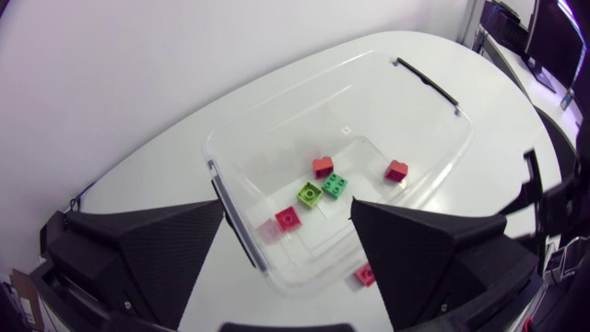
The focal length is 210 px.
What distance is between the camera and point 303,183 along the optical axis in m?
0.360

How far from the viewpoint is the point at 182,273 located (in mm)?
62

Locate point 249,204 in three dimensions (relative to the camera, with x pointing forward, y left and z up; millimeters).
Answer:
(238, 44, -63)

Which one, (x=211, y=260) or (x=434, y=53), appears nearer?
(x=211, y=260)

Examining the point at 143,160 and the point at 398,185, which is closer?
the point at 398,185

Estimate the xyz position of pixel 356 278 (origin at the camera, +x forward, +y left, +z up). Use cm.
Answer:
(26.2, -10.7, -19.6)

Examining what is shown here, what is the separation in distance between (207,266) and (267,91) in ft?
1.318

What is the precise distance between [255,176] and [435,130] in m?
0.271

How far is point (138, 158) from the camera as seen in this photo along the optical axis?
17.75 inches

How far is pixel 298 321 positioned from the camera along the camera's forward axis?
0.781 ft

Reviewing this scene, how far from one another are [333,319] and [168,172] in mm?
431

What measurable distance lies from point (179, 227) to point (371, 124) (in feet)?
1.242

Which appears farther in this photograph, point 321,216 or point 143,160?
point 143,160

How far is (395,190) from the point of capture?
32.6cm

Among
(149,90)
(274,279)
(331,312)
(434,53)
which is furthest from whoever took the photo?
(434,53)

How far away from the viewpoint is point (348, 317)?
23.0cm

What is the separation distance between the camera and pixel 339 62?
20.69 inches

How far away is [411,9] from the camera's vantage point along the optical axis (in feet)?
1.992

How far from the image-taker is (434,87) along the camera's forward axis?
0.206m

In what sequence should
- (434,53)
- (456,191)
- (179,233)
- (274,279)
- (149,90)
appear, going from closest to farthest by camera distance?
(179,233), (274,279), (456,191), (149,90), (434,53)

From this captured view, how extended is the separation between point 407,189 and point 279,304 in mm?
287

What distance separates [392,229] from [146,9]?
0.466 metres

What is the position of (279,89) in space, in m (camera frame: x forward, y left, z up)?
(0.493, 0.016, 0.147)
